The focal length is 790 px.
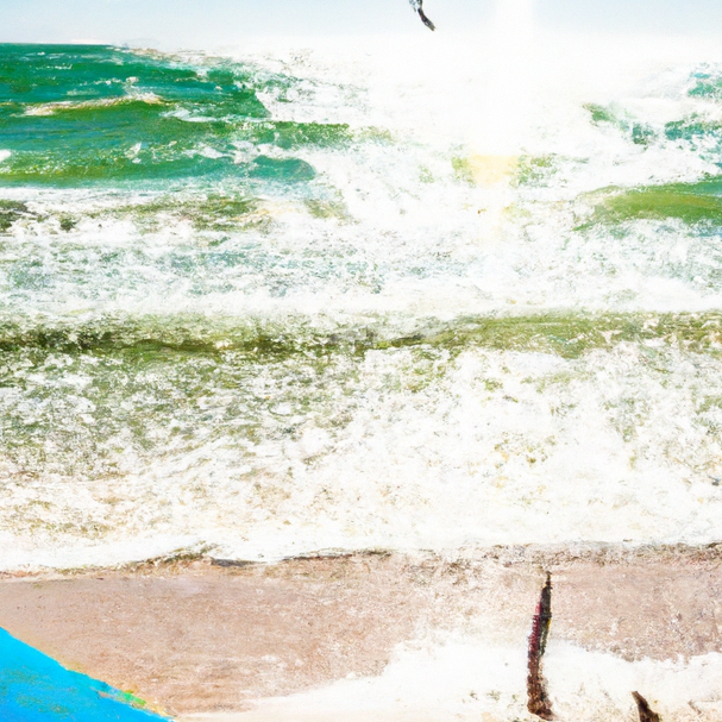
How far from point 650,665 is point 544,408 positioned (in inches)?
83.3

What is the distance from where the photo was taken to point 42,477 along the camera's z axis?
4123 millimetres

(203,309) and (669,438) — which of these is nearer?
(669,438)

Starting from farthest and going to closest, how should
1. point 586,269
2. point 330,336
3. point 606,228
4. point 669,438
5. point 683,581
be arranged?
point 606,228, point 586,269, point 330,336, point 669,438, point 683,581

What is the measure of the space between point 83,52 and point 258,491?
40023mm

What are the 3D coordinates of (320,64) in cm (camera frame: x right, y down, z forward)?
(-146, -1052, 2824)

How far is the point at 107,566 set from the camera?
3.48m

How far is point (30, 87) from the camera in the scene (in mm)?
23472

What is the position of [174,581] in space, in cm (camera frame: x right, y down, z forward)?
(-81, 95, 339)

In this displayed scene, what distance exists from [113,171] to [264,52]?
22.0m

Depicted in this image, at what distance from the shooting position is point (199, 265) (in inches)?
308

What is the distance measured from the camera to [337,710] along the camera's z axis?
2774mm

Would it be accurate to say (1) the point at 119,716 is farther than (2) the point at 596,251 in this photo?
No

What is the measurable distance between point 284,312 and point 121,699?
13.9 ft

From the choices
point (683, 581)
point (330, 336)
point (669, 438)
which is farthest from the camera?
point (330, 336)

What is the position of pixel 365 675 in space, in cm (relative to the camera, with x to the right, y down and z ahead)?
(2, 117, 295)

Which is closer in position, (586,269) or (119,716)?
(119,716)

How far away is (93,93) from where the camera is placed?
70.5 feet

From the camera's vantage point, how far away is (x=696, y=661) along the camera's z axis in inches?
118

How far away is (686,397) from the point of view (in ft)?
16.5

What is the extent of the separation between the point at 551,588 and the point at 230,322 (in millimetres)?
3706

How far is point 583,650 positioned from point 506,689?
1.26ft

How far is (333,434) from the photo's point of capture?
4.58 m
